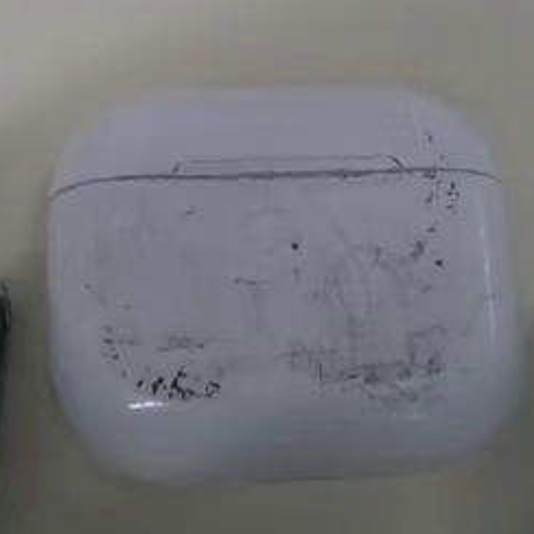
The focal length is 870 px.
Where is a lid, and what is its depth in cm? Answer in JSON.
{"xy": [250, 132], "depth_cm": 9.0}
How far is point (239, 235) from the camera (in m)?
0.085
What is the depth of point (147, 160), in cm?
8.8
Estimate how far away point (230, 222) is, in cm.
8.5
